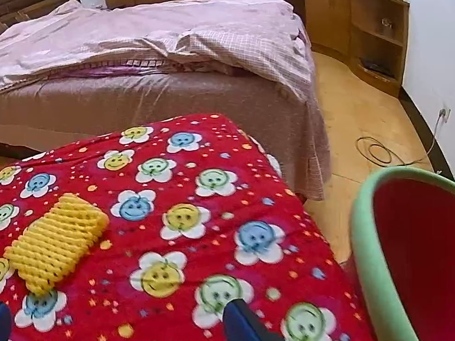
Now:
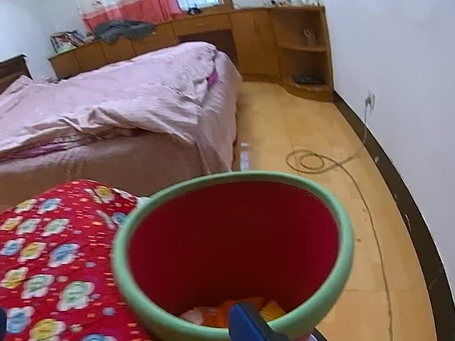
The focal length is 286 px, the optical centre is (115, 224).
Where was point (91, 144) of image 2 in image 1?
[176, 74]
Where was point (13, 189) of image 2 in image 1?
[64, 111]
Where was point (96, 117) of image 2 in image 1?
[190, 44]
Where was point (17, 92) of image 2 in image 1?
[66, 14]
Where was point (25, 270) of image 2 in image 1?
[182, 258]
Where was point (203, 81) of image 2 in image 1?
[297, 38]
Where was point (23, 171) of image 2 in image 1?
[80, 93]
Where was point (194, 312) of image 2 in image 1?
hidden
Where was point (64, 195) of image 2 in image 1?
[205, 130]
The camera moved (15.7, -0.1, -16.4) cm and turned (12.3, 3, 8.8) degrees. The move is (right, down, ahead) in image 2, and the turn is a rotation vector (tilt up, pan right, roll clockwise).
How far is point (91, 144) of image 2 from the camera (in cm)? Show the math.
Same point in image 1: (176, 74)
Lens distortion: too large to triangulate
Depth by eye: about 94.2 cm
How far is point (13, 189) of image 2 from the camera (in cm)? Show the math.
Same point in image 1: (64, 111)
Lens distortion: too large to triangulate
Depth by eye: about 118.3 cm
